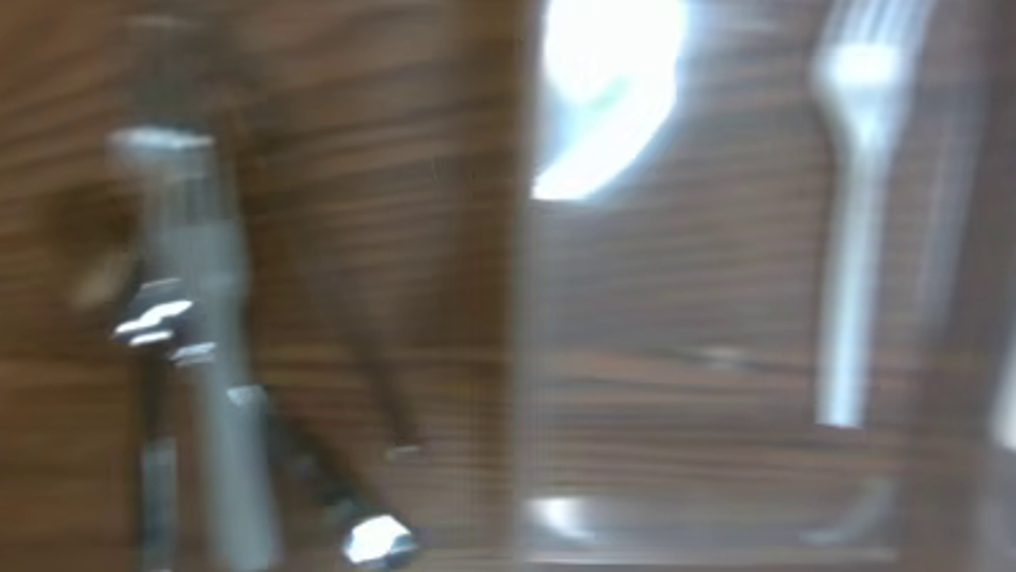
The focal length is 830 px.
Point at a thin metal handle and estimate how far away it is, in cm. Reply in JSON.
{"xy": [859, 210], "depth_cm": 30.7}
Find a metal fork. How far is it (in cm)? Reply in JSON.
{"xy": [871, 47], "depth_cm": 29.4}
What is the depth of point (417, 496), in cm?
32.4
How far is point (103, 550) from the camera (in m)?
0.32
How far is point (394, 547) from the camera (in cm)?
32.8
